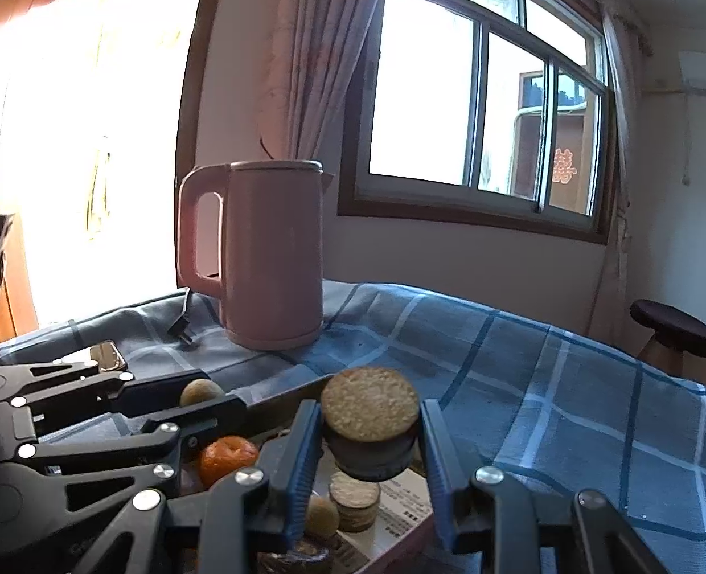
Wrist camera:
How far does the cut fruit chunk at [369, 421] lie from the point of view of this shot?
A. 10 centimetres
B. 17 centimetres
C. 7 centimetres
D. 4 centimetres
A
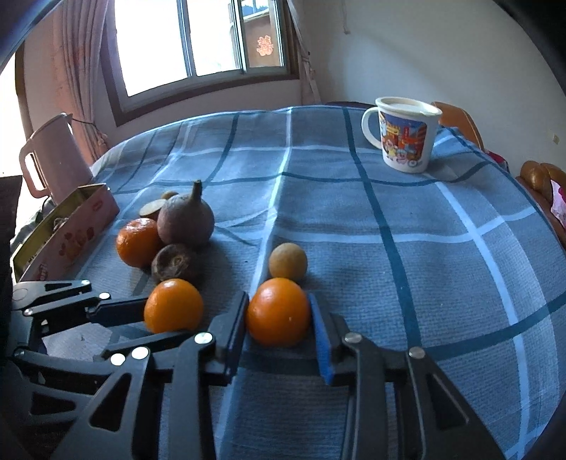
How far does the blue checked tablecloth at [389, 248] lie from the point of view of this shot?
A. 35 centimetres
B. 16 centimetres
B
